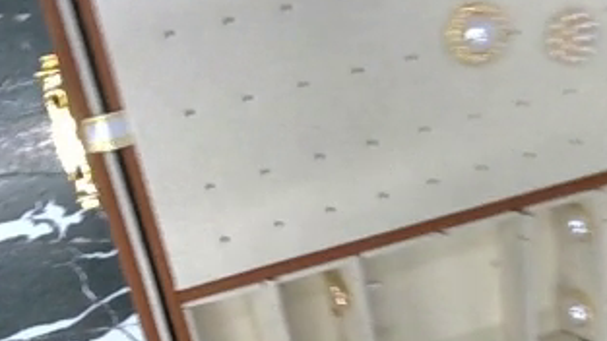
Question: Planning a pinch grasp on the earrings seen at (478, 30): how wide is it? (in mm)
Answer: 17 mm

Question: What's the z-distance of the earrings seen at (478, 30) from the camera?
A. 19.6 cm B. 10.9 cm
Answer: A

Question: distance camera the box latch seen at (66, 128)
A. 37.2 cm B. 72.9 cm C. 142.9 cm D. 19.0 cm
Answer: D

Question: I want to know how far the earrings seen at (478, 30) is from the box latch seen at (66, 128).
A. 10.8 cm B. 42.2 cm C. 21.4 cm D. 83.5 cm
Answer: A

